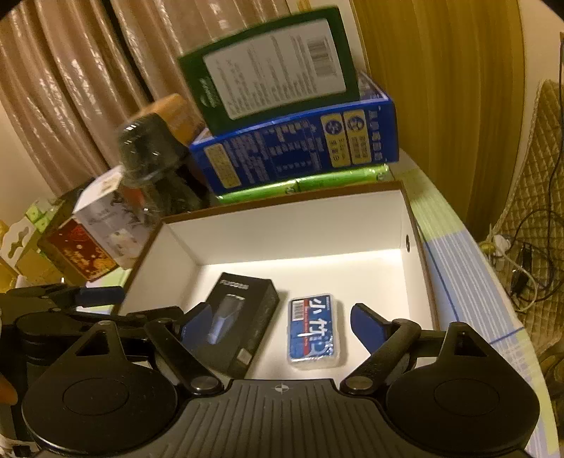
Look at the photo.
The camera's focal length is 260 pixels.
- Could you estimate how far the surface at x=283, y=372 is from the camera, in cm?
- 27.9 cm
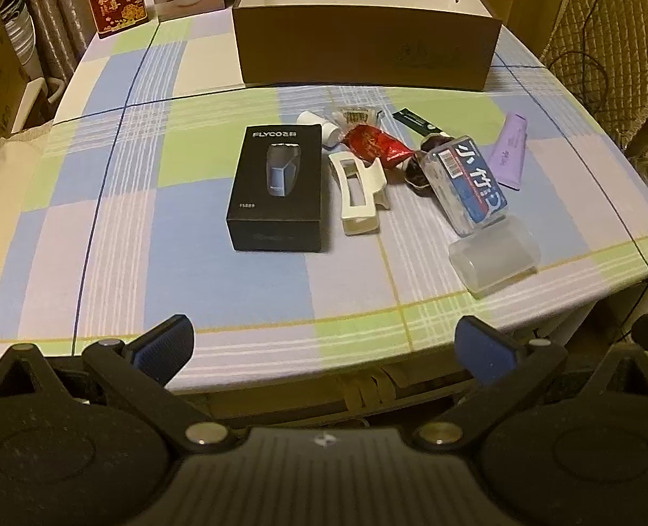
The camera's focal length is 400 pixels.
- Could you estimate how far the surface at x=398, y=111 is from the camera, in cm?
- 46.5 cm
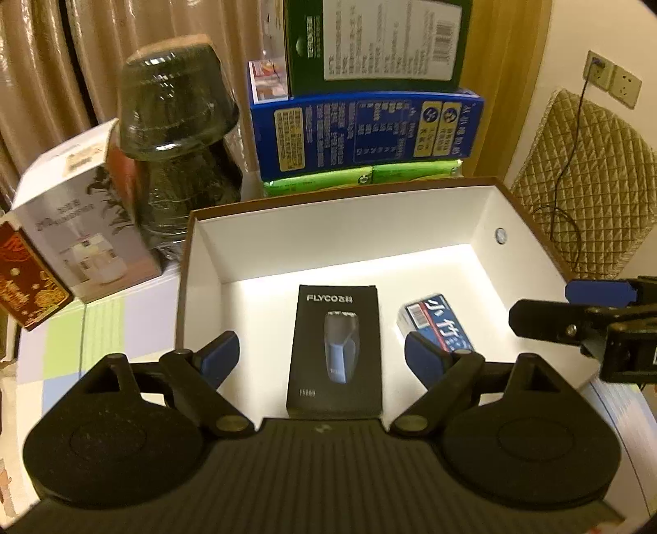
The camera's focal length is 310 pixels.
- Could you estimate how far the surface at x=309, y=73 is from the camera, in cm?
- 25.1 cm
